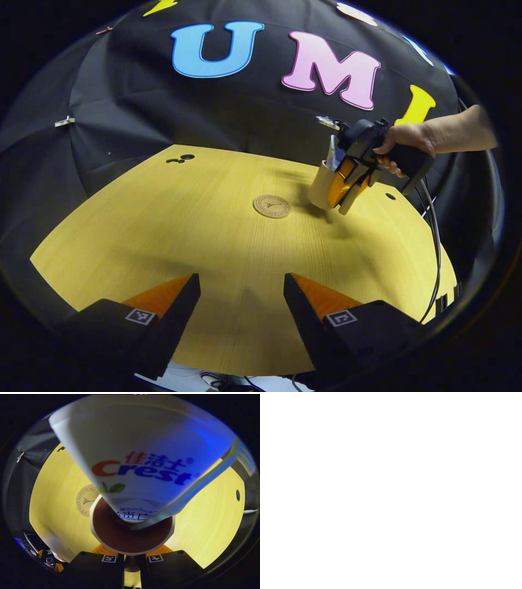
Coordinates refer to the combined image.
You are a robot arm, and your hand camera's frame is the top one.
(1) What is the distance between the camera and the surface at (154, 316)? Tell me briefly.
Solution: 5.9 centimeters.
(2) In this picture, how far from the camera is the yellow wooden desktop at (201, 240)? Tell me briefly.
Solution: It's about 27.9 centimeters away.
(3) Can you measure the surface at (257, 113) to the yellow wooden desktop at (201, 240)? Tell me briefly.
Solution: It's about 50.9 centimeters.
(4) Can you see whether the tan paper cup at (319, 185) or the round cork coaster at (271, 206) is farther from the camera? Tell me briefly.
Solution: Probably the round cork coaster.
